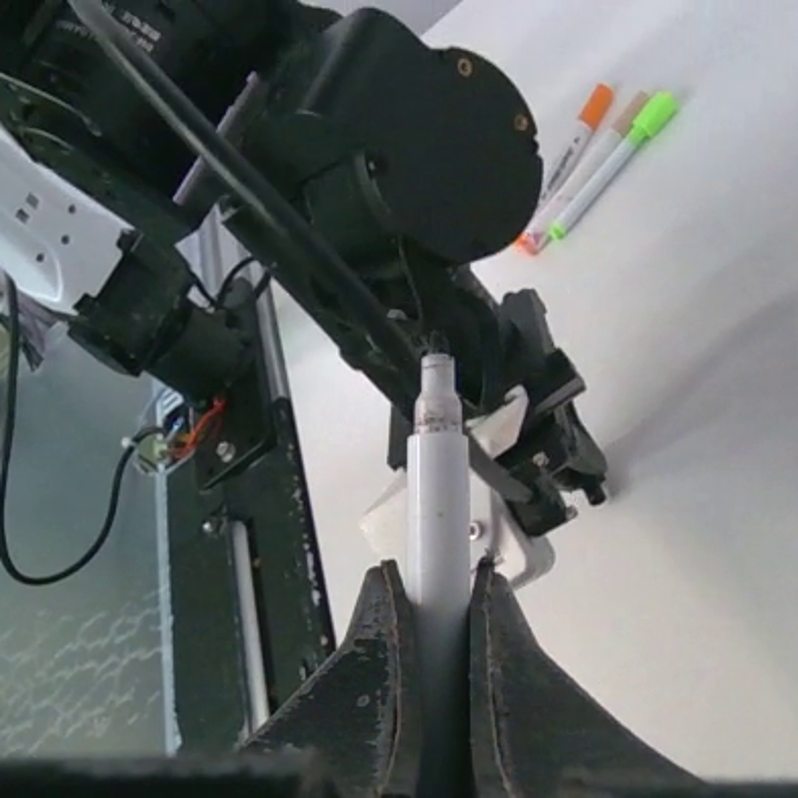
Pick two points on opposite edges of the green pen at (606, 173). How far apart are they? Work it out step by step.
Real span: about 10.8 cm
Edge pixels: (553, 238), (671, 95)
Apparent span = sqrt((671 - 553)^2 + (238 - 95)^2) = 185 px
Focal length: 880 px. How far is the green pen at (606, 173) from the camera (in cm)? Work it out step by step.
Depth = focal length * real span / apparent span = 880 * 10.8 / 185 = 51.4 cm
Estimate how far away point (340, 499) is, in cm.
54.4
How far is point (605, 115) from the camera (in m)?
0.562
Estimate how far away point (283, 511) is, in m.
0.568
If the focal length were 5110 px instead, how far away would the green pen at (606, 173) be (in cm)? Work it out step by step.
Depth = focal length * real span / apparent span = 5110 * 10.8 / 185 = 298.3 cm
